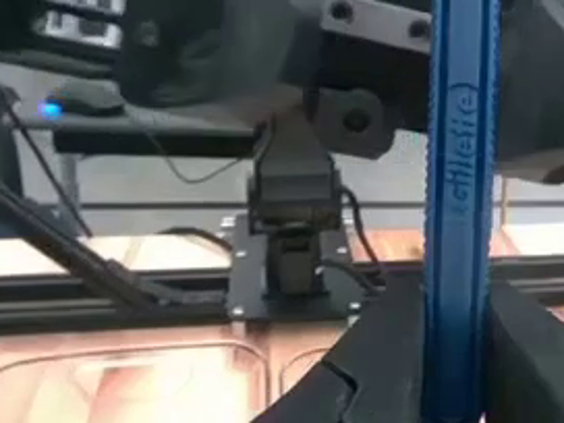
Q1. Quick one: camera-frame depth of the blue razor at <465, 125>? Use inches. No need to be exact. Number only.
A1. 4

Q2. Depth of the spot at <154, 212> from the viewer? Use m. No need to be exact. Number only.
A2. 2.74

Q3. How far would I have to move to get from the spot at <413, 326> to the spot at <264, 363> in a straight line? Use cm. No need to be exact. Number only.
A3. 52

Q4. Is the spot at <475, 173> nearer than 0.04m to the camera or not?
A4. no

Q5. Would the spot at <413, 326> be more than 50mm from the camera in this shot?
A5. yes

